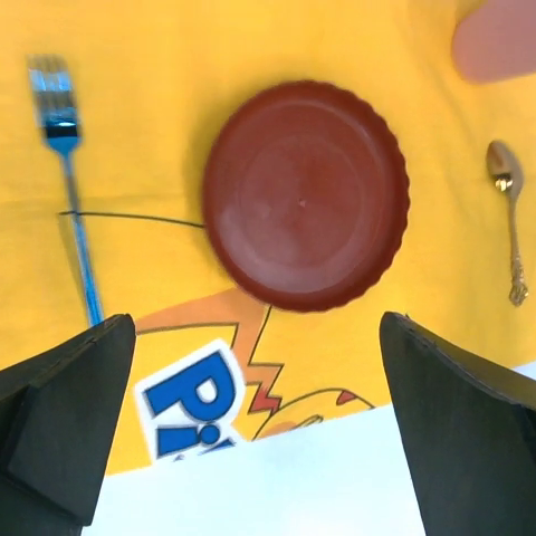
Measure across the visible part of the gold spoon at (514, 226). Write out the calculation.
Physical size ≈ 15.6 cm
Opposite edges: (500, 142), (527, 297)
Size in the image = √((527 - 500)² + (297 - 142)²) = 157 px
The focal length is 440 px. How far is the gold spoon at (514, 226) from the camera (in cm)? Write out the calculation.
Distance = focal length · physical size / size in the image = 440 · 15.6 / 157 = 43.7 cm
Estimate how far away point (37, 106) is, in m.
0.280
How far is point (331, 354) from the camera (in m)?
0.369
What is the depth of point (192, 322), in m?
0.327
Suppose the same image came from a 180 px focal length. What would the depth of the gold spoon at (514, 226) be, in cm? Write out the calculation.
Distance = focal length · physical size / size in the image = 180 · 15.6 / 157 = 17.9 cm
